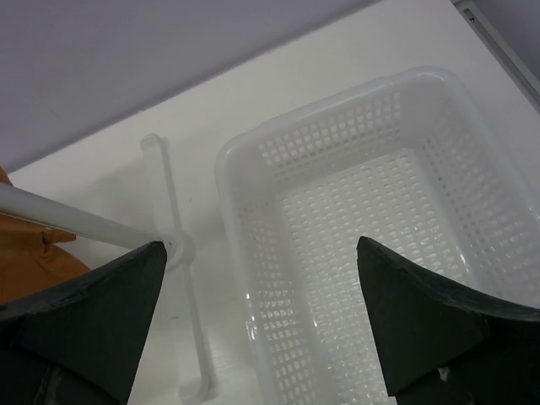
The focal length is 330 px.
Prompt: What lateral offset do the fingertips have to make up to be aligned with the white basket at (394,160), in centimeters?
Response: right: 16.0 cm

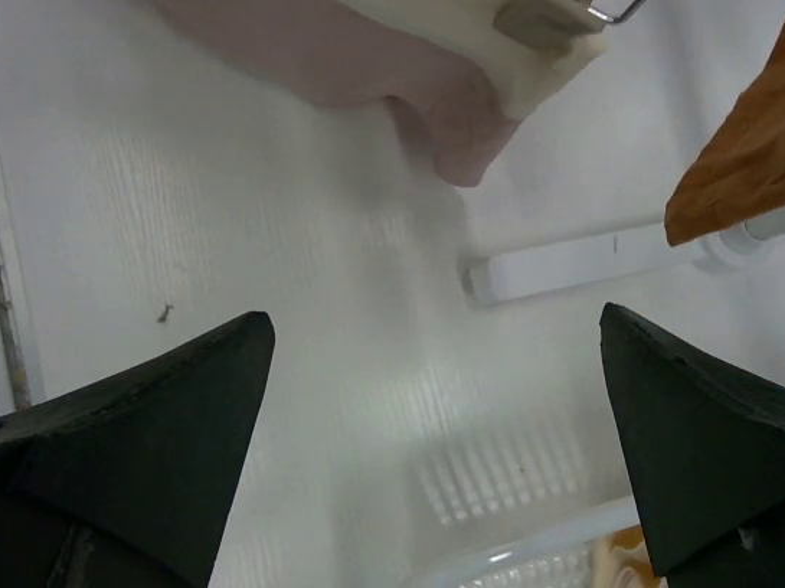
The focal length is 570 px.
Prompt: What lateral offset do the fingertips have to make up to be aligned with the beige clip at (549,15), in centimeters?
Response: right: 3.5 cm

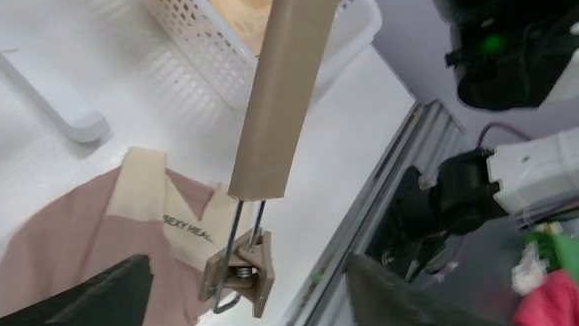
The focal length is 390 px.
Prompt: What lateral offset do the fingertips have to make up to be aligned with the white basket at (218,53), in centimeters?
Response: left: 3.7 cm

